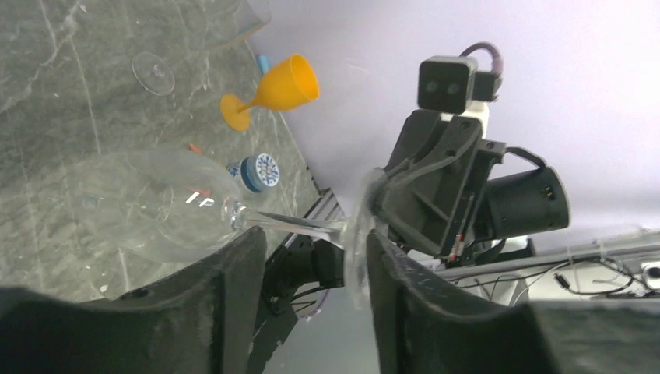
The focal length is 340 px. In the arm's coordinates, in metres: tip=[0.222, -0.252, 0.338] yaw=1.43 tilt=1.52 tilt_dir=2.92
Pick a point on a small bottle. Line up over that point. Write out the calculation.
Small bottle: at (255, 171)
Where the gripper would land: (9, 314)
Gap right in the picture ≈ 0.194 m
Gap up in the picture ≈ 0.254 m
Picture right, in the arm's axes = (cos(yaw), sin(yaw)) = (cos(1.43), sin(1.43)) = (0.140, 0.990)
Picture up, in the arm's axes = (-sin(yaw), cos(yaw)) = (-0.990, 0.140)
Move = gap right × picture right + gap up × picture up = 0.194 × (0.140, 0.990) + 0.254 × (-0.990, 0.140) = (-0.224, 0.228) m
New position = tip + move = (0.222, -0.252) + (-0.224, 0.228) = (-0.002, -0.024) m
Length of the move = √((-0.224)² + 0.228²) = 0.320 m
Lined up before the move (within 0.02 m)? 0.320 ≥ 0.02, so no
